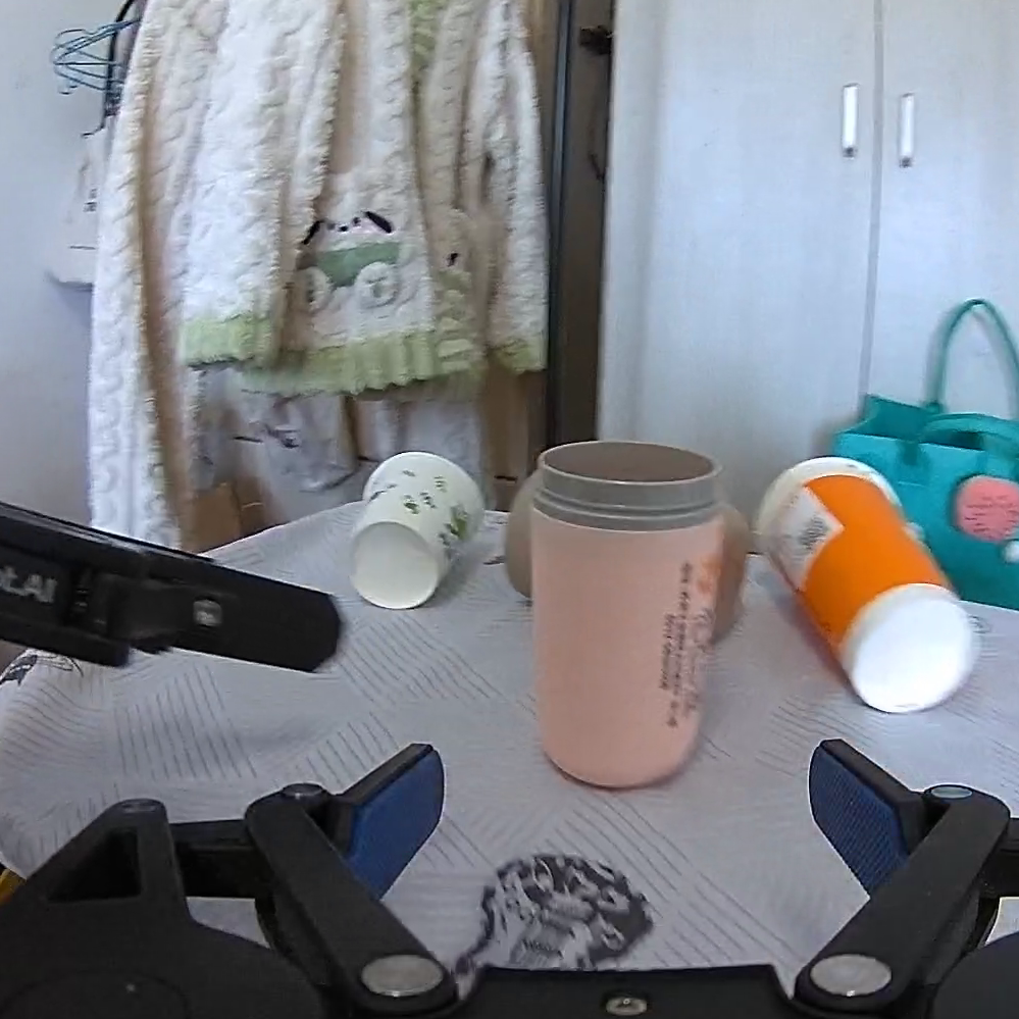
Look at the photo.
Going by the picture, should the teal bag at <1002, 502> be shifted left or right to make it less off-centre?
Left.
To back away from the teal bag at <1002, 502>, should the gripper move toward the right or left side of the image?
Left.
